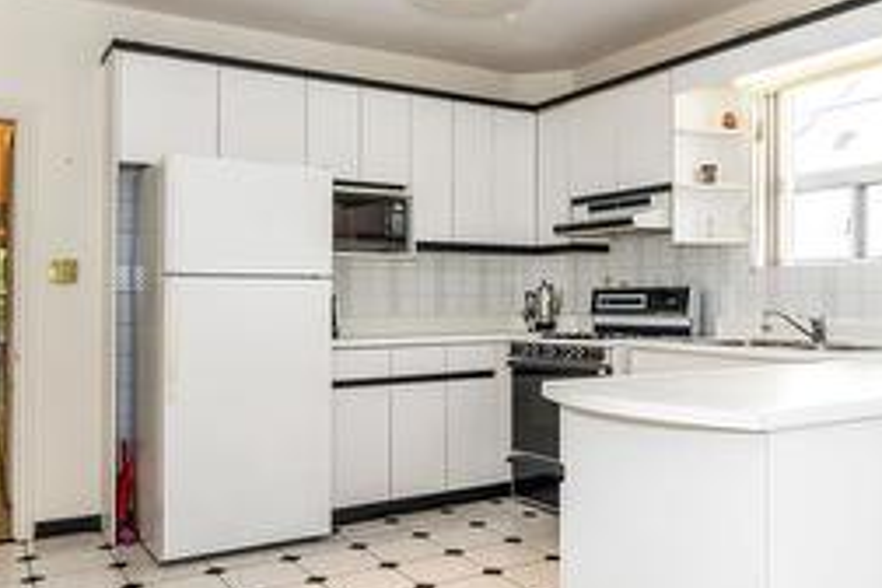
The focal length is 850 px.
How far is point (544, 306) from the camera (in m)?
5.480
